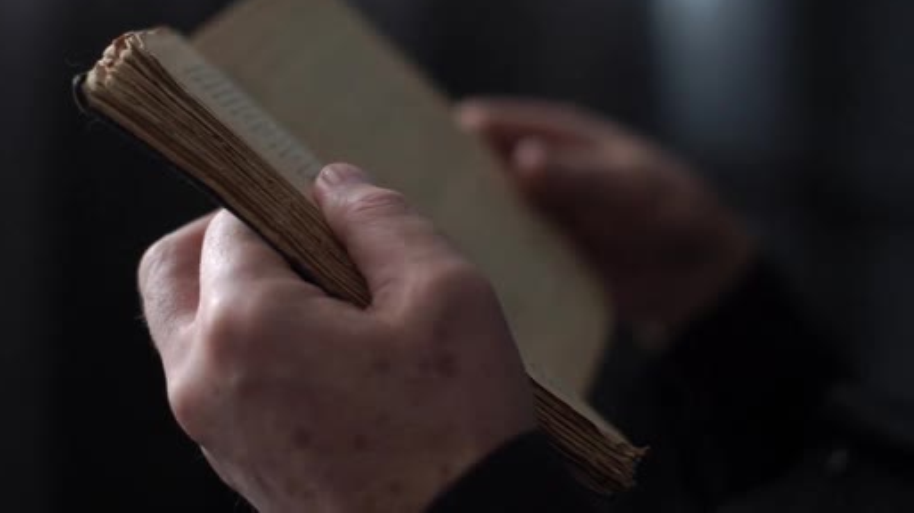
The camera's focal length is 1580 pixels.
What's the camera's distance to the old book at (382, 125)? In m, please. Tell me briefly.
The camera sees the old book at (382, 125) at a depth of 0.462 m.
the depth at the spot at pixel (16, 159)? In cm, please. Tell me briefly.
The distance from the camera to the spot at pixel (16, 159) is 62.4 cm.
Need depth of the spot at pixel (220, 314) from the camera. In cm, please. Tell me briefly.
The spot at pixel (220, 314) is at a depth of 32.7 cm.
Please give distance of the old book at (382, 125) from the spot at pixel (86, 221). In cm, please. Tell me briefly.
Going straight from the old book at (382, 125) to the spot at pixel (86, 221) covers 21.0 cm.
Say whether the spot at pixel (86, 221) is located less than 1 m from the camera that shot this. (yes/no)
yes
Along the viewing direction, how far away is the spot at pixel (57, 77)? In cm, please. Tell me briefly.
From the viewpoint of this photo, the spot at pixel (57, 77) is 62.6 cm away.
